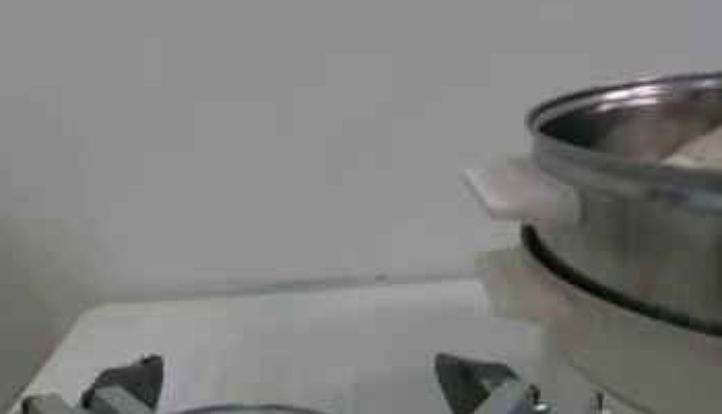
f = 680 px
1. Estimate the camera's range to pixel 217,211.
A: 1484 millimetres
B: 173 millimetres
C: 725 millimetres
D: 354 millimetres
C: 725 millimetres
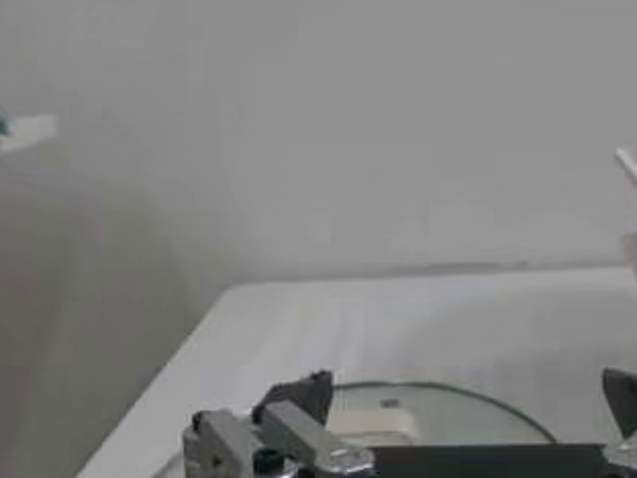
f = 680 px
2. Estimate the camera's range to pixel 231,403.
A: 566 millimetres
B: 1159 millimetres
A: 566 millimetres
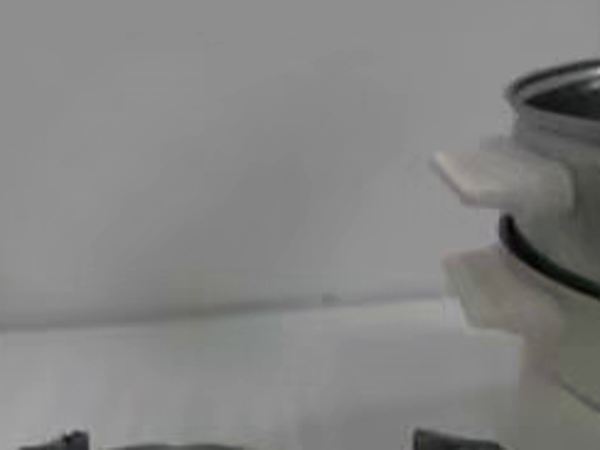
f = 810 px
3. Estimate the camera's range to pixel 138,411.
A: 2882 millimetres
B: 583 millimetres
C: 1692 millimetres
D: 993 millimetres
B: 583 millimetres
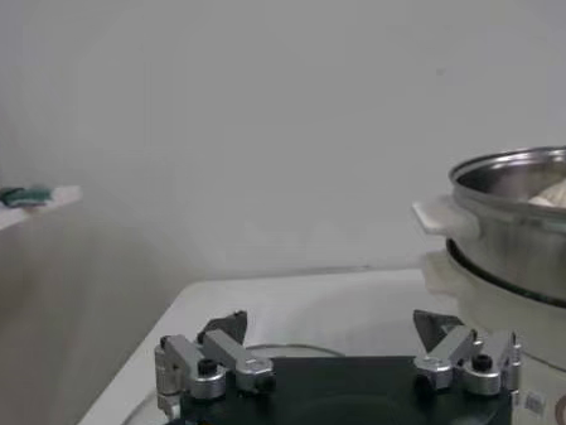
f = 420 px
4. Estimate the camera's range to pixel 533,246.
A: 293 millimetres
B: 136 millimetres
A: 293 millimetres
